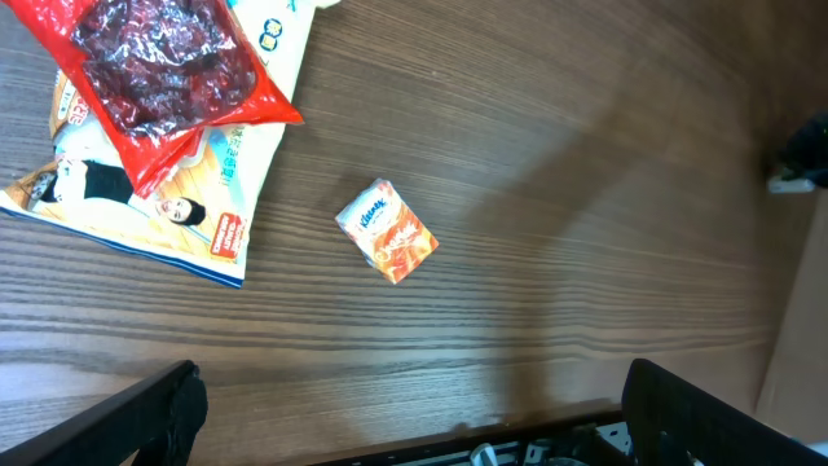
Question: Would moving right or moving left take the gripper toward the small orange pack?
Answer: left

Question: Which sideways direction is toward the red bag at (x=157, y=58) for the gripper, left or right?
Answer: left

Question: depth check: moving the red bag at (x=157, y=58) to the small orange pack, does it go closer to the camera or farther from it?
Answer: farther

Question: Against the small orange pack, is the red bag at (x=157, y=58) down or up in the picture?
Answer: up

